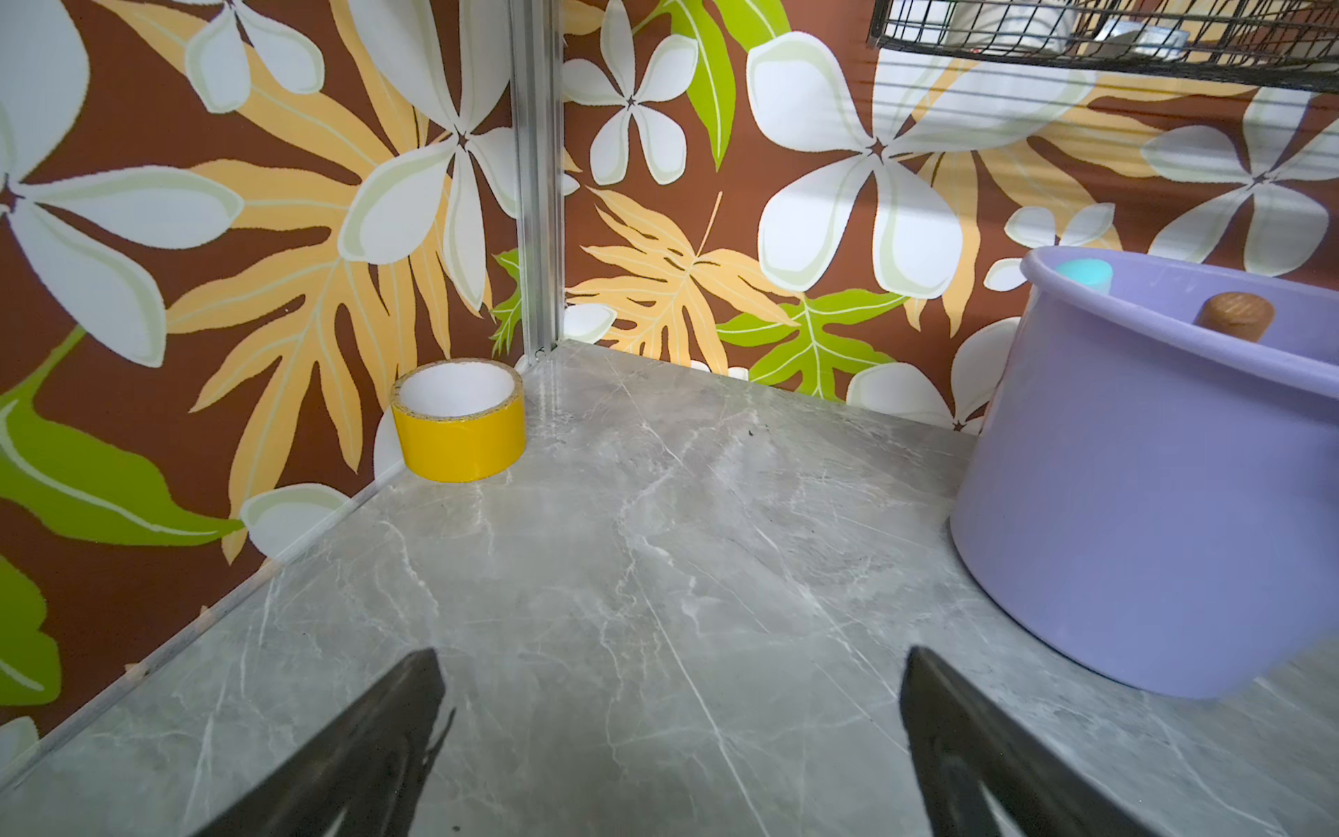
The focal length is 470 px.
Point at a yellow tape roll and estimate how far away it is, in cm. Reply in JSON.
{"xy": [457, 420], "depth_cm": 31.0}
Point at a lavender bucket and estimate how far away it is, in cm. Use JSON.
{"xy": [1158, 506], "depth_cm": 20.5}
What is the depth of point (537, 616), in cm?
25.4
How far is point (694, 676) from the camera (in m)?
0.23
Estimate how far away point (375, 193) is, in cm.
32.3
